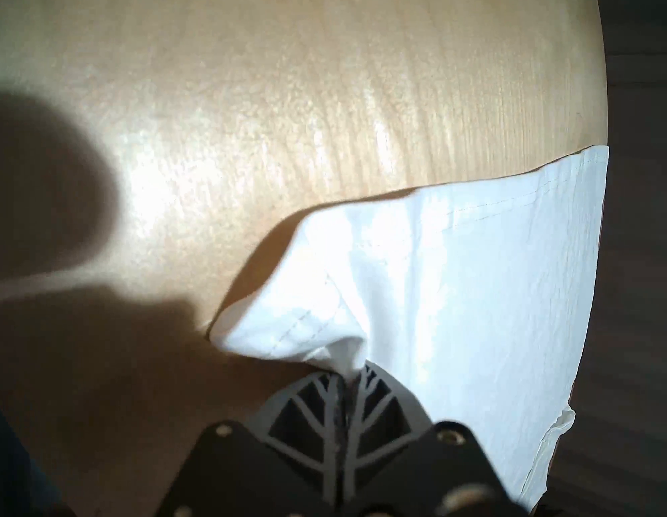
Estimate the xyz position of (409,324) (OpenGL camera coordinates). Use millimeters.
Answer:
(34, -29, -141)

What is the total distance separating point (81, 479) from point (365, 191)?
11.9 cm

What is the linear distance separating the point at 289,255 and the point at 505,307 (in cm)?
17.4

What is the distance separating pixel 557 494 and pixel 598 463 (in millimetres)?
285

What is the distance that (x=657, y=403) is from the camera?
754 mm

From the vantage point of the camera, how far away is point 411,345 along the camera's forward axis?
0.145 meters

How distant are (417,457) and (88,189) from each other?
0.091 meters

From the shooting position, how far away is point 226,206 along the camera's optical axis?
3.28 inches

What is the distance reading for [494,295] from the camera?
0.193 metres

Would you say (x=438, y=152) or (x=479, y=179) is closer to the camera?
(x=438, y=152)

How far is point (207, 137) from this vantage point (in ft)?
0.255

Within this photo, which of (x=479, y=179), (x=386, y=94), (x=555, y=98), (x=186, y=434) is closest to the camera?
(x=186, y=434)

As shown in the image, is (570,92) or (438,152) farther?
(570,92)

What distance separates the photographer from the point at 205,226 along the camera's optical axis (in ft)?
0.265

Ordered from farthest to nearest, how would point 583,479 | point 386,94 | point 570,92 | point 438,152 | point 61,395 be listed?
point 583,479
point 570,92
point 438,152
point 386,94
point 61,395

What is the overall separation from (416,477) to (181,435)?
0.064m

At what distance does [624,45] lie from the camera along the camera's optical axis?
2.073 feet

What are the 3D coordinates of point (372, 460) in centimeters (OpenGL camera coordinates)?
(0.9, -4.6, -6.9)

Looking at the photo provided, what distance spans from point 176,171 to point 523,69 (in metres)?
0.208

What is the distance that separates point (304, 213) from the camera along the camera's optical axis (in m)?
0.099

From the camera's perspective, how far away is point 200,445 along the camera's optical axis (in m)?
0.071

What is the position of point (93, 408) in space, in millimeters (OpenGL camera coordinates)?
(-57, -35, -69)

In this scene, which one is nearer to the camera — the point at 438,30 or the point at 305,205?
the point at 305,205
